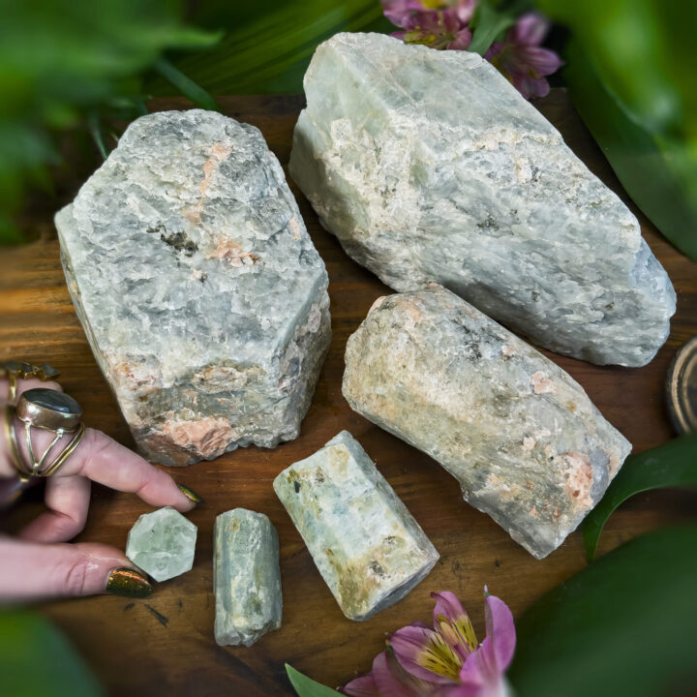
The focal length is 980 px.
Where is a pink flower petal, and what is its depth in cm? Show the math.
Position in the image: (500, 631)
Endpoints: (494, 595), (505, 669)
Size in the image = sqrt((505 - 494)^2 + (669 - 595)^2) = 75 px
Physical size ≈ 2.6 cm
Distance from the camera = focal length * physical size / size in the image = 980 * 2.6 / 75 = 34.0 cm
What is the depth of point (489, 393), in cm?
44.2
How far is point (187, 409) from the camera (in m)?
0.457
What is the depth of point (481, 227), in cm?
48.6
